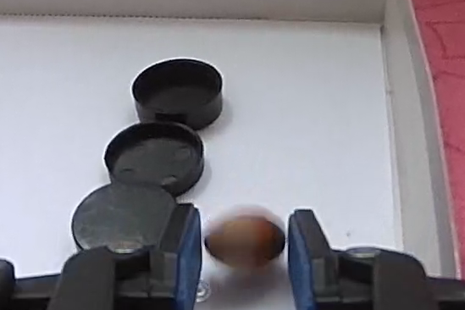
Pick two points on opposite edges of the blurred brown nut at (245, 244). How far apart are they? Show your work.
Real size ≈ 1.6 cm
Opposite edges: (245, 212), (245, 268)
Apparent size = 268 - 212 = 56 px
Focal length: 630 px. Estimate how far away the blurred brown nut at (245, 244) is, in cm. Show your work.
Depth = focal length * real size / apparent size = 630 * 1.6 / 56 = 18.0 cm
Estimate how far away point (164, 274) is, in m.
0.097
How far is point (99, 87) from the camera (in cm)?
25.4
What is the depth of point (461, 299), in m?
0.086
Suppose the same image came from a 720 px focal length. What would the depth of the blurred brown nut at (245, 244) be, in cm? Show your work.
Depth = focal length * real size / apparent size = 720 * 1.6 / 56 = 20.6 cm
